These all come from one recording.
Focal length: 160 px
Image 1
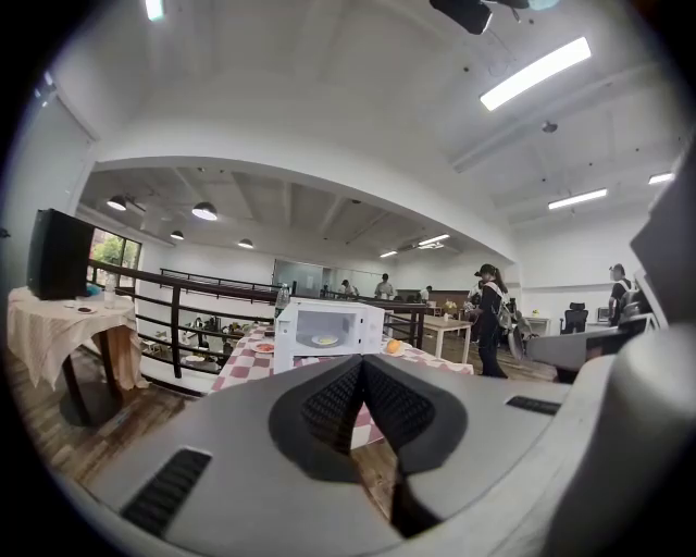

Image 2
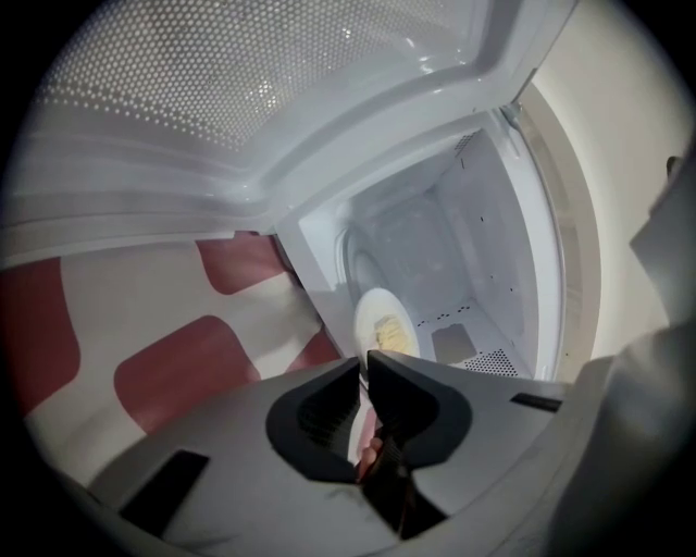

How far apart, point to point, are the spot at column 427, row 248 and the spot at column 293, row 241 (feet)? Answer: 1.0
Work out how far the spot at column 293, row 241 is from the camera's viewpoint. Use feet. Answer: 0.5
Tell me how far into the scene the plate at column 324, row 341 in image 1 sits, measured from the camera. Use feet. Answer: 2.7
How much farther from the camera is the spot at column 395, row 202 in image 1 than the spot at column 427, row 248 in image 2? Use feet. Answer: 5.1
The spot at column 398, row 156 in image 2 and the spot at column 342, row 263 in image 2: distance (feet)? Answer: 0.4
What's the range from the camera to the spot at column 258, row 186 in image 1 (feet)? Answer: 10.4
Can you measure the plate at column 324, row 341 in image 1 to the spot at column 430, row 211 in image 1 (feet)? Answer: 7.3
